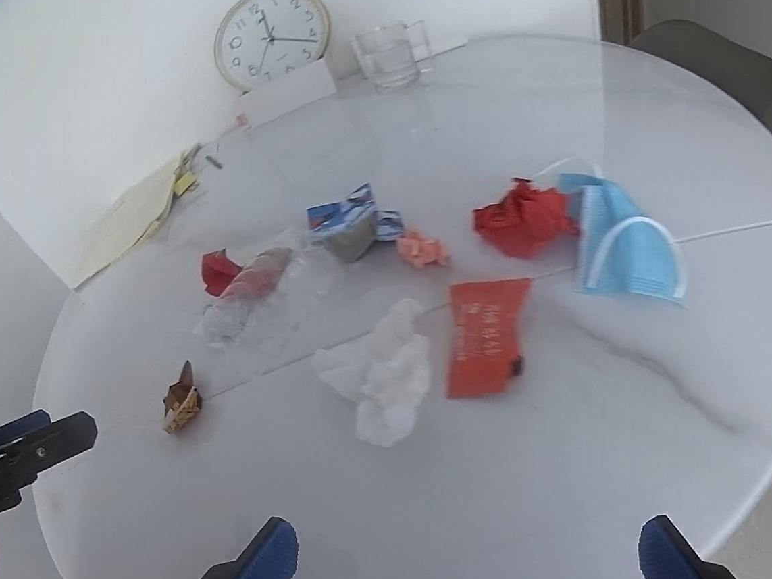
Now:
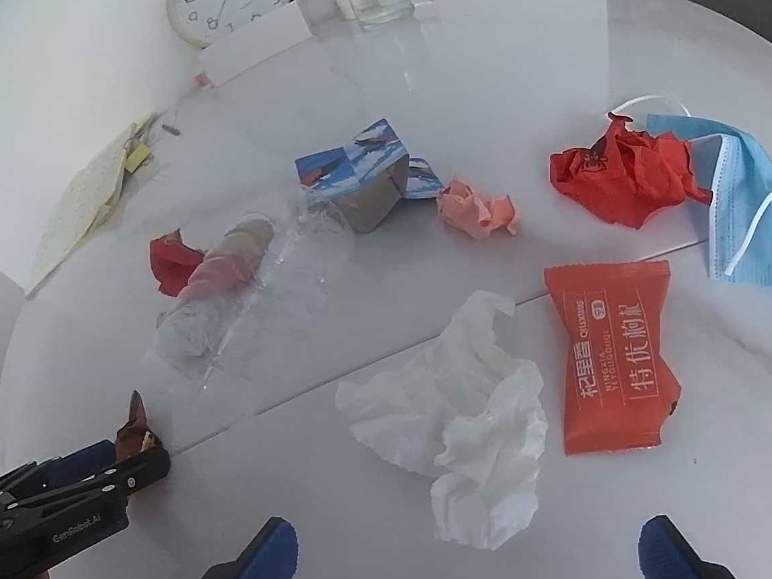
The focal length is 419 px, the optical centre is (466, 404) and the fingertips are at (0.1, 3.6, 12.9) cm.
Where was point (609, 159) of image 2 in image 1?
[510, 211]
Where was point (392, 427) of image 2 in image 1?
[341, 372]
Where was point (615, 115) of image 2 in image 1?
[519, 178]
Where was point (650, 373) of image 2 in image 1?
[497, 345]
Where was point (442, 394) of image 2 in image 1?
[369, 353]
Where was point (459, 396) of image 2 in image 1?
[379, 354]
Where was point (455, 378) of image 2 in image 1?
[379, 344]
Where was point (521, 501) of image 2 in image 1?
[402, 412]
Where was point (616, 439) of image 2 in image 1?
[475, 387]
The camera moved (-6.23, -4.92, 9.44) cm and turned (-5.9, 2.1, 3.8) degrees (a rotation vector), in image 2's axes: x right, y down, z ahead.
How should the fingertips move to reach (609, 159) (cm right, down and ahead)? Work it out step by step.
Same point in image 1: (510, 211)
Lens distortion: too large to triangulate
Estimated depth ~ 17.6 cm
Right of the camera ~ 7.2 cm
Down from the camera ~ -12.4 cm
From the fingertips = (right, down, depth) - fingertips = (7.2, -12.4, 17.6) - (0.1, 3.6, 12.9) = (7.1, -16.0, 4.7) cm
Between the fingers? no
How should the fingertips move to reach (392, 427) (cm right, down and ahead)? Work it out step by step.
Same point in image 1: (341, 372)
Lens distortion: small
Without the rotation = (341, 372) rotated by (5.9, -2.1, -3.8) degrees = (319, 337)
Disparity in y = 337 - 427 = -90 px
Pixels from centre = 337 - 404 = -67 px
Depth = (focal length * move down - pixels from centre * move ahead) / disparity = (419 * (-4.92) - (-67) * 9.44) / (-90) = (-2061.48 - (-632.48)) / (-90) = -1429 / (-90) = 15.9 cm
Right of the camera = (x - centre x) * depth / focal length = (392 - 466) * 15.9 / 419 = -2.8 cm
Down from the camera = (y - centre y) * depth / focal length = (427 - 404) * 15.9 / 419 = 0.9 cm
From the fingertips = (right, down, depth) - fingertips = (-2.8, 0.9, 15.9) - (0.1, 3.6, 12.9) = (-2.9, -2.7, 3.0) cm
Between the fingers? no
